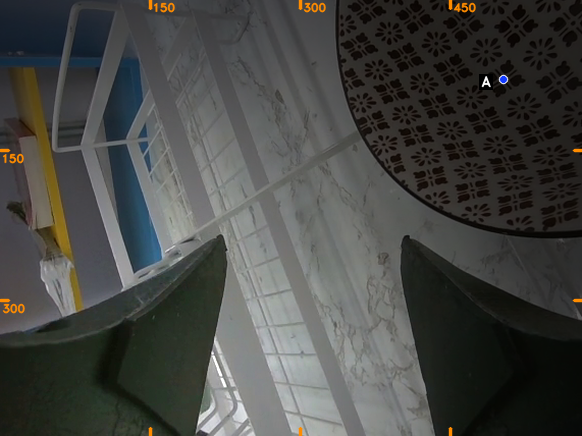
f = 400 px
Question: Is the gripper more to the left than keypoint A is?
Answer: yes

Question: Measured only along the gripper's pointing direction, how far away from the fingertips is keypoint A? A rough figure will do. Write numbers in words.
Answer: three centimetres

